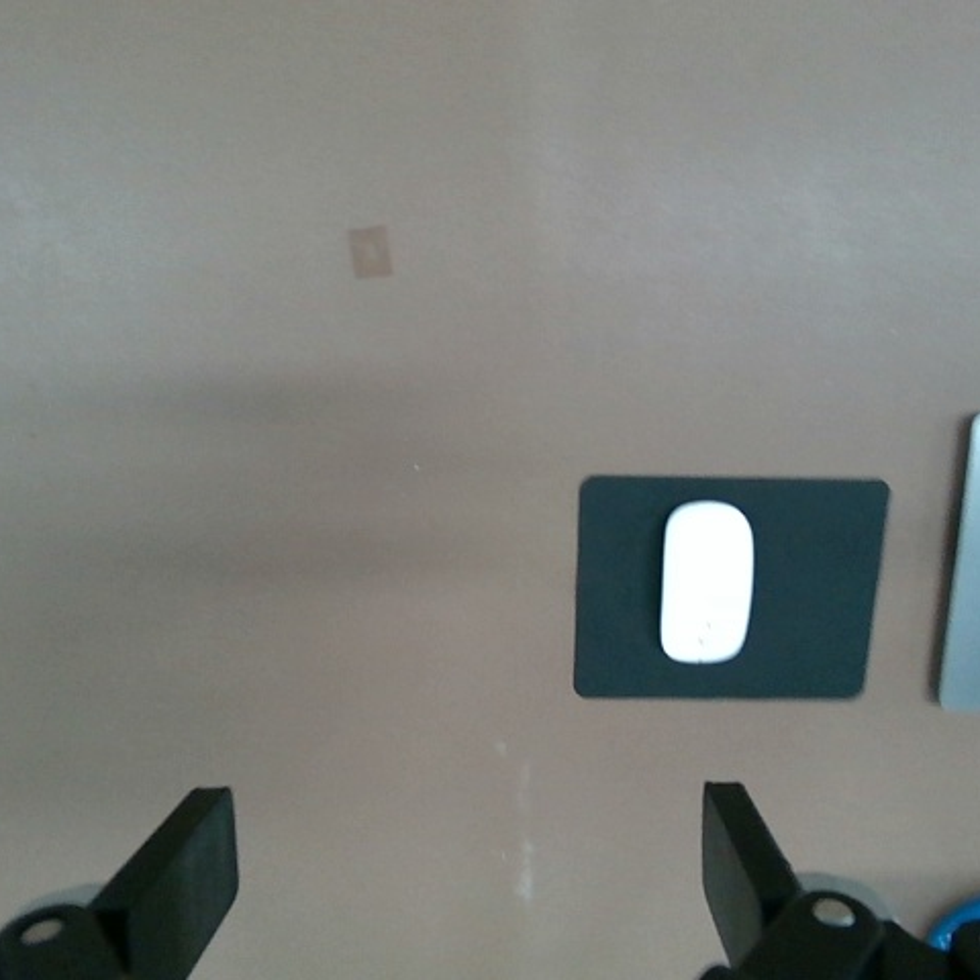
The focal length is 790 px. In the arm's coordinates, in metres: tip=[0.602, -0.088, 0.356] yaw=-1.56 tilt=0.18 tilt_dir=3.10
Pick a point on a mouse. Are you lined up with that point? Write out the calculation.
Mouse: pixel (707, 584)
Going straight down, the gripper lands at: (511, 444)
Offset right in the picture ≈ 0.130 m
Offset up in the picture ≈ -0.096 m
Picture right, in the arm's axes = (cos(yaw), sin(yaw)) = (cos(-1.56), sin(-1.56)) = (0.011, -1.000)
Picture up, in the arm's axes = (-sin(yaw), cos(yaw)) = (1.000, 0.011)
Move = offset right * picture right + offset up * picture up = 0.130 * (0.011, -1.000) + (-0.096) * (1.000, 0.011) = (-0.095, -0.131) m
Goal = tip + move = (0.602, -0.088) + (-0.095, -0.131) = (0.507, -0.219) m
Distance to move = sqrt((-0.095)^2 + (-0.131)^2) = 0.162 m
Lined up (within 0.02 m)? 0.162 >= 0.02, so no
